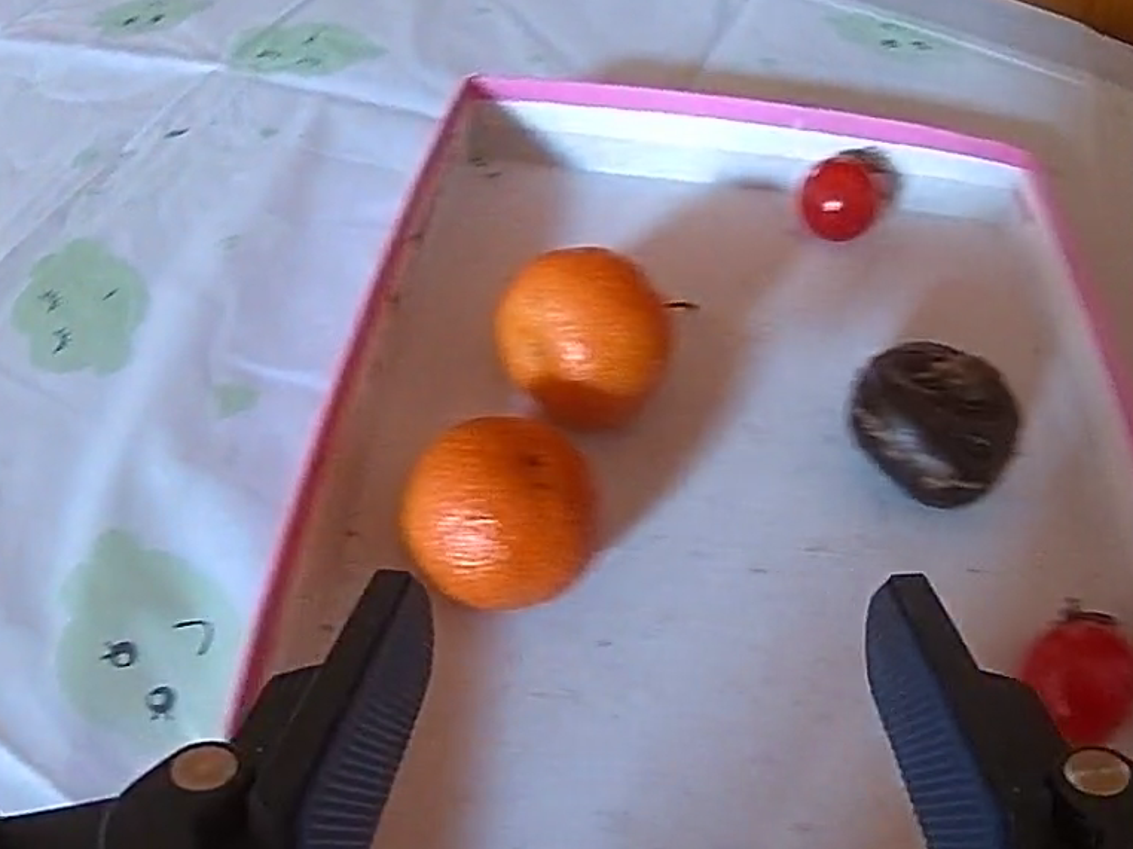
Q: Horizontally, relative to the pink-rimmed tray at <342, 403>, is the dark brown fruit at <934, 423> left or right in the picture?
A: Right
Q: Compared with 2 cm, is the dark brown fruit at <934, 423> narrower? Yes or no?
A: No
